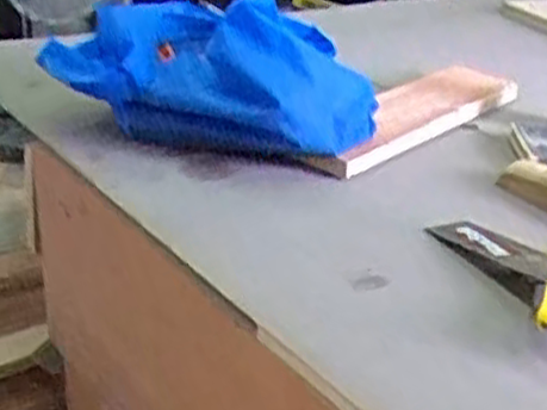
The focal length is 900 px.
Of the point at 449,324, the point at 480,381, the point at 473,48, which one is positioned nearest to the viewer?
the point at 480,381

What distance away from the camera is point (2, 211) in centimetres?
122.0

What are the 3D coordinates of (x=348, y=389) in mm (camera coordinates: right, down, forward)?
(43, 106, 521)

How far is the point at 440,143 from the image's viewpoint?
2.885 ft

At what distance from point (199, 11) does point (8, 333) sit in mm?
483

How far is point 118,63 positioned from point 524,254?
37.2 centimetres

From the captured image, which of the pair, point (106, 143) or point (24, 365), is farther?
point (24, 365)

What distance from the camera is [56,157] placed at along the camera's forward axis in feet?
2.644

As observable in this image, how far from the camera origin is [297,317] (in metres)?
0.592

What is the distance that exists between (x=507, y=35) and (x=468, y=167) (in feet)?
1.575

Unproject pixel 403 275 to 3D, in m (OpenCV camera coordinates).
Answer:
(0.098, 0.054, 0.686)

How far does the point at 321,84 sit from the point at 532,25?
609mm

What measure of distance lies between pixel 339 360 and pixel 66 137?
0.352m

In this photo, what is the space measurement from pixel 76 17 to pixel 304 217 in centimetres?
77.1

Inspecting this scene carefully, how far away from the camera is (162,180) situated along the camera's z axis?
2.517 feet

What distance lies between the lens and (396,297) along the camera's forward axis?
2.137ft

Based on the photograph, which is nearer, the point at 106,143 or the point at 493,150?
the point at 106,143

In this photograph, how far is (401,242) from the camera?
73.8cm

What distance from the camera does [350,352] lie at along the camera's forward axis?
55.9 centimetres

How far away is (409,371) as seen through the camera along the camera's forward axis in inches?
21.91

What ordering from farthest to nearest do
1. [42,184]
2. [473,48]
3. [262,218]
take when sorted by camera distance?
[473,48], [42,184], [262,218]

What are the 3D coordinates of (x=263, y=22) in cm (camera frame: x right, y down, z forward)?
(-0.8, -15.4, 75.9)

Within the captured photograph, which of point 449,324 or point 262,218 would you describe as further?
point 262,218
